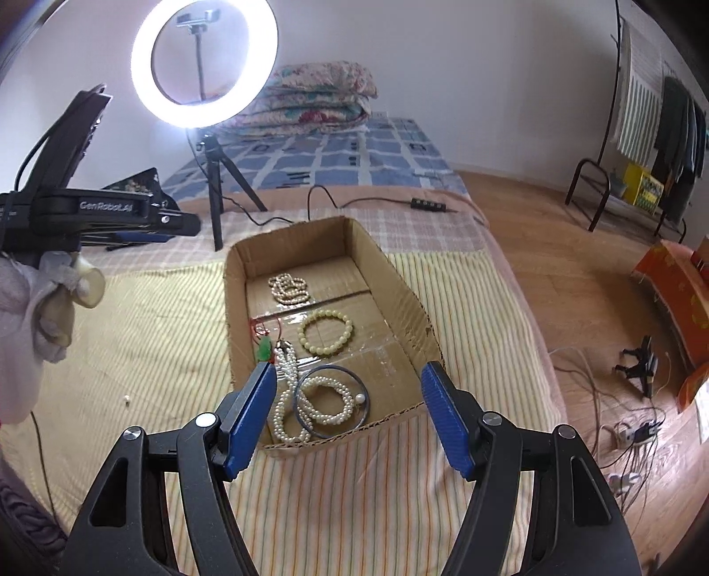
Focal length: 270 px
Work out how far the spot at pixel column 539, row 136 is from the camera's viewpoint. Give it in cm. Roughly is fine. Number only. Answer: 122
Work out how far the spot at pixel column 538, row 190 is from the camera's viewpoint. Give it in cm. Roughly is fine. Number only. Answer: 141
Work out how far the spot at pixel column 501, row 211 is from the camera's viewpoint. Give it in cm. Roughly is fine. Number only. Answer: 116
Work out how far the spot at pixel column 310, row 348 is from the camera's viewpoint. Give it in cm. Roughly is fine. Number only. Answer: 28
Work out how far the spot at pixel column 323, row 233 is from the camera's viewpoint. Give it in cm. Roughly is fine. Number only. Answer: 36
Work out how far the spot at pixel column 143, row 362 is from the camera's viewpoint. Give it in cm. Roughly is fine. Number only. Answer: 27
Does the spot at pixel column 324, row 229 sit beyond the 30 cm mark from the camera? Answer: Yep.
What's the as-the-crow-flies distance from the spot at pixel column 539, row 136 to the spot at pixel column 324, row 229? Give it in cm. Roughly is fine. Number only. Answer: 179
